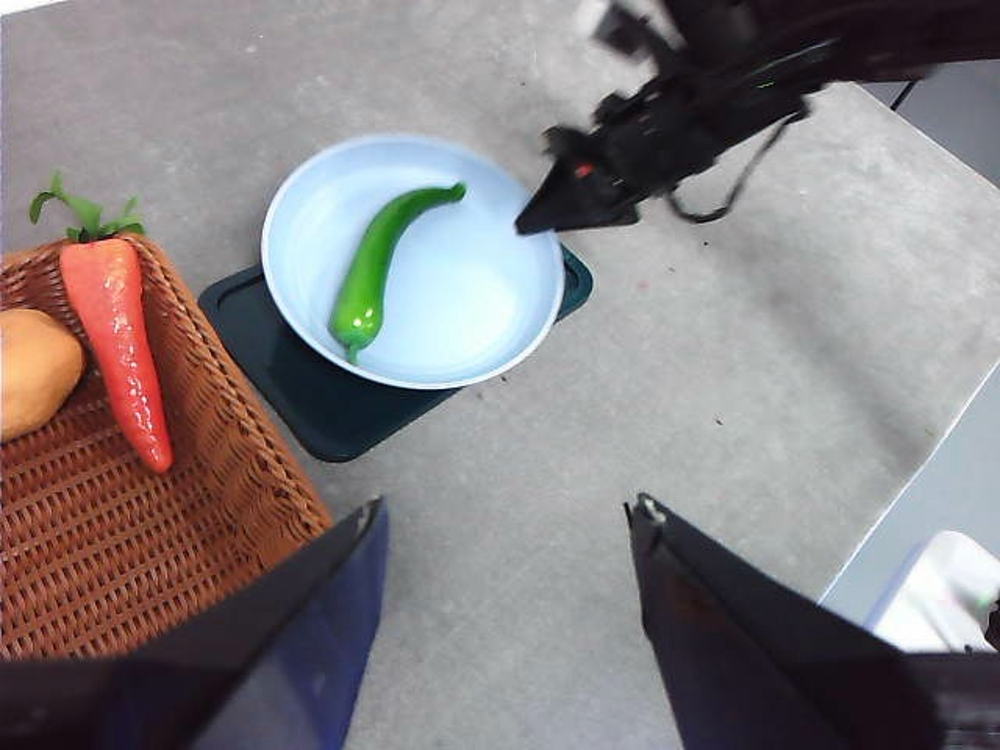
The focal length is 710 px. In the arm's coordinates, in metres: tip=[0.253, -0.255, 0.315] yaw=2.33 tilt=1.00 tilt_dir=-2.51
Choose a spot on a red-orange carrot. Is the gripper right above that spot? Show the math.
Red-orange carrot: at (117, 344)
Where the gripper would land: below the image
Offset right in the image ≈ -0.181 m
Offset up in the image ≈ 0.197 m
Image right, in the arm's axes = (cos(yaw), sin(yaw)) = (cos(2.33), sin(2.33)) = (-0.688, 0.725)
Image up, in the arm's axes = (-sin(yaw), cos(yaw)) = (-0.725, -0.688)
Move = offset right * image right + offset up * image up = -0.181 * (-0.688, 0.725) + 0.197 * (-0.725, -0.688) = (-0.018, -0.267) m
Goal = tip + move = (0.253, -0.255) + (-0.018, -0.267) = (0.235, -0.522) m
Length of the move = sqrt((-0.018)^2 + (-0.267)^2) = 0.268 m
Lined up (within 0.02 m)? 0.268 >= 0.02, so no
